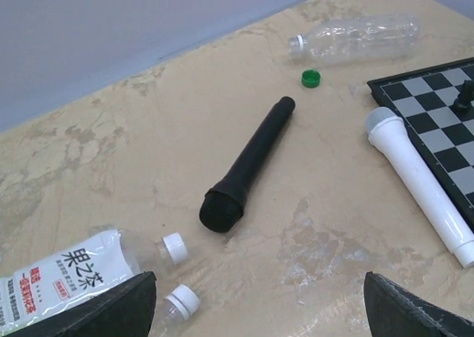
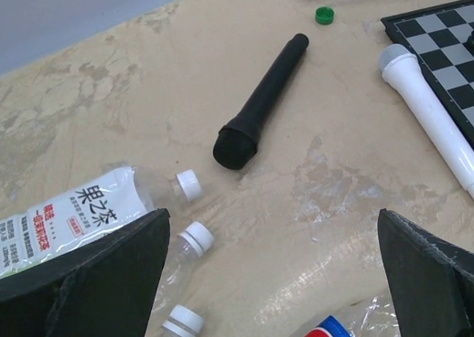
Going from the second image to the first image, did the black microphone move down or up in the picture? down
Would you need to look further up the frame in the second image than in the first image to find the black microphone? yes
